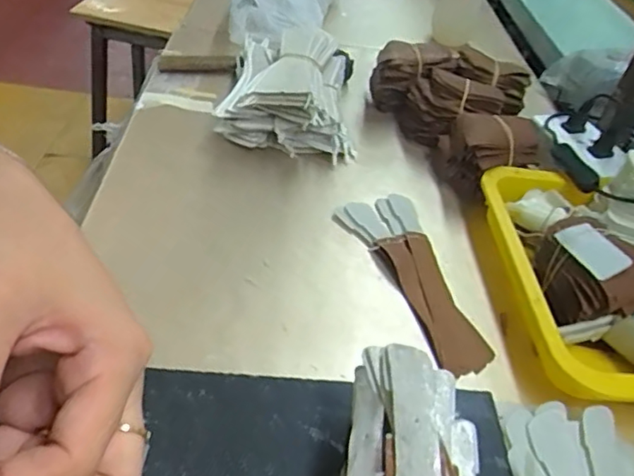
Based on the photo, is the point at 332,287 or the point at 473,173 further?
the point at 473,173

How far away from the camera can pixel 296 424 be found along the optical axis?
30.9 centimetres

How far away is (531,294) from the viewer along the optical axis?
0.427 m

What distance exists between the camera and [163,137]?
58.9 centimetres

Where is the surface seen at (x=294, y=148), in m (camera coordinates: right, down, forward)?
(-0.024, -0.094, 0.584)

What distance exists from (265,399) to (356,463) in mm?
81

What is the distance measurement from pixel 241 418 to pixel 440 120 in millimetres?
412

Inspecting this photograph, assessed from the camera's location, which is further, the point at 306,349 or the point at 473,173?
the point at 473,173

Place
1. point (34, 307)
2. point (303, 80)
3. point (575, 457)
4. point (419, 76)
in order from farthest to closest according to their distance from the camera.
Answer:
point (419, 76)
point (303, 80)
point (575, 457)
point (34, 307)

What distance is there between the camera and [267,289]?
1.455 feet

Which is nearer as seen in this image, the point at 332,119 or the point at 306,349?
the point at 306,349

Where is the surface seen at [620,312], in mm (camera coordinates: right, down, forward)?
(223, 55, 407)

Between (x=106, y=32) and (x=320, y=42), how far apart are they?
0.807m

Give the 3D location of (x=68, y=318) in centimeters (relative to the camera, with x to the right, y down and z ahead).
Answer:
(-8.0, 2.6, 17.8)

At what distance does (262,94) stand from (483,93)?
255 mm

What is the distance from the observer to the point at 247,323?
1.370 ft

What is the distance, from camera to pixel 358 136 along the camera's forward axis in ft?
2.056

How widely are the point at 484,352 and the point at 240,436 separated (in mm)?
209

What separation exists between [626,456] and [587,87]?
1.688 feet

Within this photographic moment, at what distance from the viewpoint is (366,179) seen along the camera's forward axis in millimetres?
575

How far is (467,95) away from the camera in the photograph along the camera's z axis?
0.607 m

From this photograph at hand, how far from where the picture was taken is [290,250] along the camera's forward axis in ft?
1.569

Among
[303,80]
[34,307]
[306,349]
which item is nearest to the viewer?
[34,307]
